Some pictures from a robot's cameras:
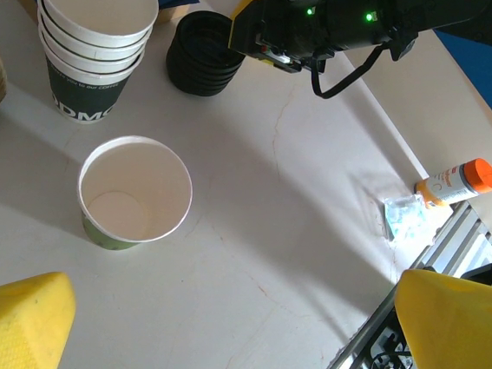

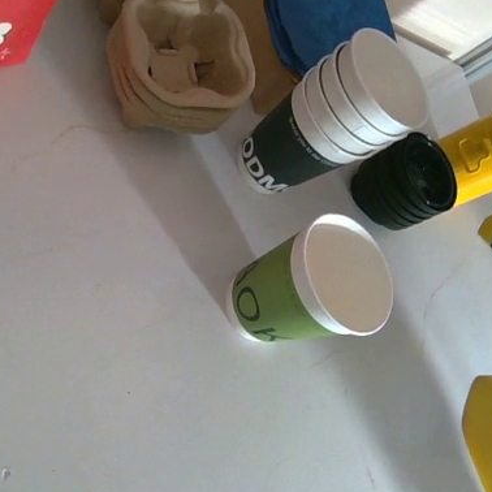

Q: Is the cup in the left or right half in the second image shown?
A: Right
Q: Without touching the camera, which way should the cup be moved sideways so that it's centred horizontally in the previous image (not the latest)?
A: Right
